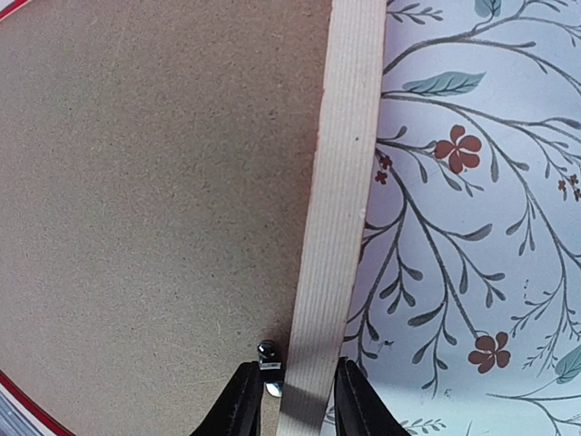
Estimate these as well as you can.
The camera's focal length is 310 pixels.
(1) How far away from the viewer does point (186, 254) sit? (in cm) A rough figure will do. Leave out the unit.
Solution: 11
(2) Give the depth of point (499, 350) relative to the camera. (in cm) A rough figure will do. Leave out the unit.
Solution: 9
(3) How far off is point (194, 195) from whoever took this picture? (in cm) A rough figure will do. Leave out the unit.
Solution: 10
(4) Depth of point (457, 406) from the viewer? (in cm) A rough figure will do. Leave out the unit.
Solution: 10
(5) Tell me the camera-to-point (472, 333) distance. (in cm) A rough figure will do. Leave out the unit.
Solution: 9
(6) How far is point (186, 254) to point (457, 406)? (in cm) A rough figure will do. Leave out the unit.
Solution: 12
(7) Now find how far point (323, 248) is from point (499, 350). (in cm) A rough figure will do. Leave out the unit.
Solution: 8
